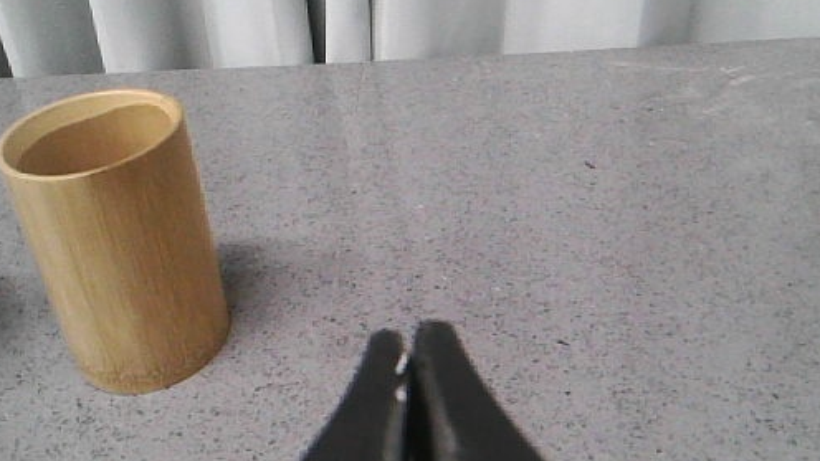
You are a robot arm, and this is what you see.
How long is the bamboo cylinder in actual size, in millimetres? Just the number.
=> 149
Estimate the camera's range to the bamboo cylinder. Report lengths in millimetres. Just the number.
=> 350
